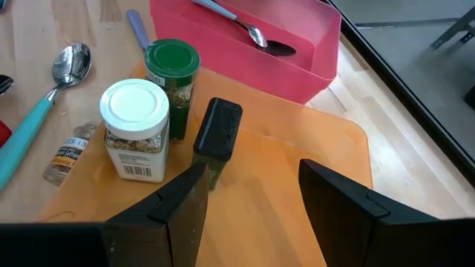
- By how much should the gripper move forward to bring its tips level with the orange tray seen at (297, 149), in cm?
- 19.1 centimeters
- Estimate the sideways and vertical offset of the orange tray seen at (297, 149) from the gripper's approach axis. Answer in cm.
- 6.6 centimeters to the right, 7.6 centimeters down
